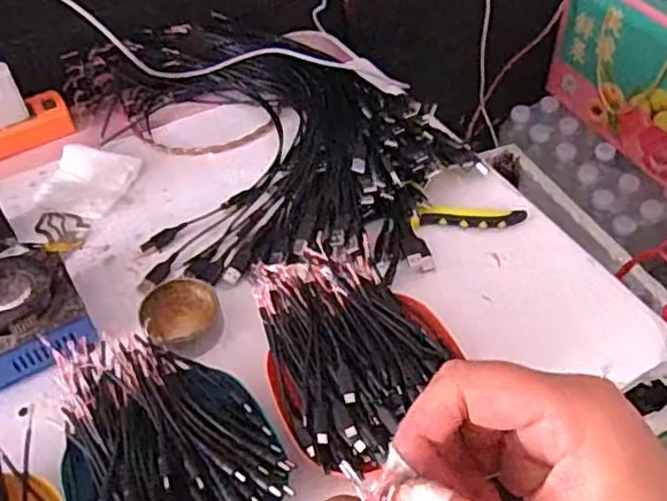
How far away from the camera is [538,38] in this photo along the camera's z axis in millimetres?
1103

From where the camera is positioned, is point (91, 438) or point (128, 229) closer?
point (91, 438)

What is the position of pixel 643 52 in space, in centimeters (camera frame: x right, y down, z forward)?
(44.7, -28.6, 98.3)

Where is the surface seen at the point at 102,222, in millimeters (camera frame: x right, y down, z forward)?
(-221, -27, 652)

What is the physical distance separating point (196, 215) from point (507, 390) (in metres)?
0.479

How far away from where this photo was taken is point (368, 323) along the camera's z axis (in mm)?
489

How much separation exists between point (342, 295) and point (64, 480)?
0.225 meters

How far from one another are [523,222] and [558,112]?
62.5 cm

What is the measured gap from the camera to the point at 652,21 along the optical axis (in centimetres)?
94.8

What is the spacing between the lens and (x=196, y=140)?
2.394 ft

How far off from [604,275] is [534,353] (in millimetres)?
101

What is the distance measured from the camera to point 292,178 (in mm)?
647

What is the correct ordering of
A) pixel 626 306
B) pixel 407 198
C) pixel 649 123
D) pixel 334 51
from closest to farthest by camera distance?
pixel 626 306
pixel 407 198
pixel 334 51
pixel 649 123

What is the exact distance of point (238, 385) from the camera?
1.597 ft

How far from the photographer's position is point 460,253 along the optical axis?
59.9 cm

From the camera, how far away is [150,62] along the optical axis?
0.752 m

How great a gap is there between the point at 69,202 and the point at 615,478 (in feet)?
1.911

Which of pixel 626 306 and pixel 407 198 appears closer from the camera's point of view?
pixel 626 306

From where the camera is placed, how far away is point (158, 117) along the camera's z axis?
0.754 m

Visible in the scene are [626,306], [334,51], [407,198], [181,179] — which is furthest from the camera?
[334,51]

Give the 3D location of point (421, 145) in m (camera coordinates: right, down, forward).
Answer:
(0.081, -0.096, 0.624)

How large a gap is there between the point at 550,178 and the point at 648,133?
0.504 feet

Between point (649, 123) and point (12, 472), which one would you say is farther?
point (649, 123)
